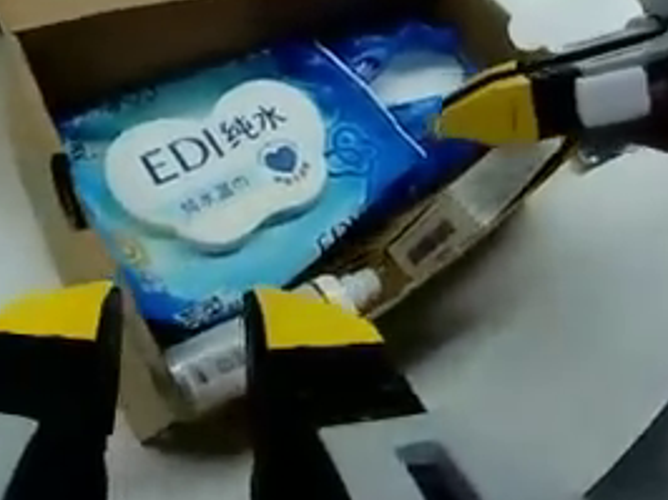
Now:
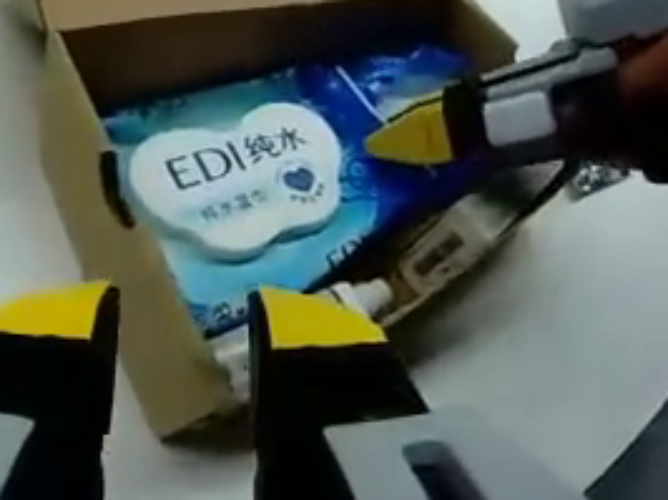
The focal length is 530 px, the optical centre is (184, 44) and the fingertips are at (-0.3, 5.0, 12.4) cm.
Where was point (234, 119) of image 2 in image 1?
[209, 105]
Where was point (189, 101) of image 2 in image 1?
[160, 92]
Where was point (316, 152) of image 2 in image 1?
[298, 128]
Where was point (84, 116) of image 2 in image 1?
[37, 118]
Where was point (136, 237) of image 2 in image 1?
[99, 238]
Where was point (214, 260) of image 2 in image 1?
[195, 254]
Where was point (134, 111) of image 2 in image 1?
[104, 107]
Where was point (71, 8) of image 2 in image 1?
[28, 8]
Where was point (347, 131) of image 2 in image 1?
[332, 104]
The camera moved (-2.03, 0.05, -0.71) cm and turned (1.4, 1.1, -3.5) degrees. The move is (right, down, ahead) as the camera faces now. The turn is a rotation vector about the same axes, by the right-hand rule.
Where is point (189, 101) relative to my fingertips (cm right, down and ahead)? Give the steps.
Match in image 1: (160, 92)
Lens distortion: small
Corrected for the turn = (160, 92) rotated by (-1.4, -1.1, 3.5) degrees = (146, 103)
Disparity in x = 146 − 189 = -43 px
Pixels from centre = 146 − 184 = -38 px
Depth = (focal length × move right − pixels from centre × move ahead) ÷ disparity = (530 × (-2.03) − (-38) × (-0.71)) ÷ (-43) = (-1075.9 − 26.98) ÷ (-43) = -1102.88 ÷ (-43) = 25.6 cm
Right of the camera = (x − centre x) × depth ÷ focal length = (189 − 184) × 25.6 ÷ 530 = 0.2 cm
Down from the camera = (y − centre y) × depth ÷ focal length = (101 − 44) × 25.6 ÷ 530 = 2.8 cm
Offset = (right, down, depth) − fingertips = (0.2, 2.8, 25.6) − (-0.3, 5.0, 12.4) = (0.5, -2.2, 13.2) cm
Between the fingers? no
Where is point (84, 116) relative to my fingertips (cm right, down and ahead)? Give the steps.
Match in image 1: (37, 118)
Lens distortion: small
Corrected for the turn = (37, 118) rotated by (-1.4, -1.1, 3.5) degrees = (21, 122)
Disparity in x = 21 − 84 = -63 px
Pixels from centre = 21 − 184 = -163 px
Depth = (focal length × move right − pixels from centre × move ahead) ÷ disparity = (530 × (-2.03) − (-163) × (-0.71)) ÷ (-63) = (-1075.9 − 115.73) ÷ (-63) = -1191.63 ÷ (-63) = 18.9 cm
Right of the camera = (x − centre x) × depth ÷ focal length = (84 − 184) × 18.9 ÷ 530 = -3.6 cm
Down from the camera = (y − centre y) × depth ÷ focal length = (116 − 44) × 18.9 ÷ 530 = 2.6 cm
Offset = (right, down, depth) − fingertips = (-3.6, 2.6, 18.9) − (-0.3, 5.0, 12.4) = (-3.3, -2.4, 6.5) cm
Between the fingers? no
